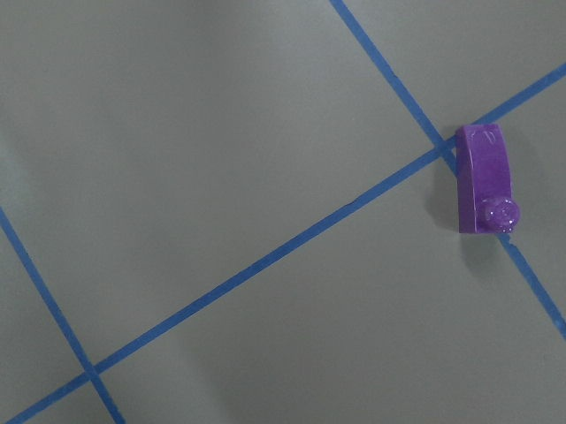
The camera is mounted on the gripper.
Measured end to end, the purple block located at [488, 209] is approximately 9.3 cm.
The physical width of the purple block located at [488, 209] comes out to 4.2 cm.
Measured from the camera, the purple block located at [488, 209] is 32.3 cm away.
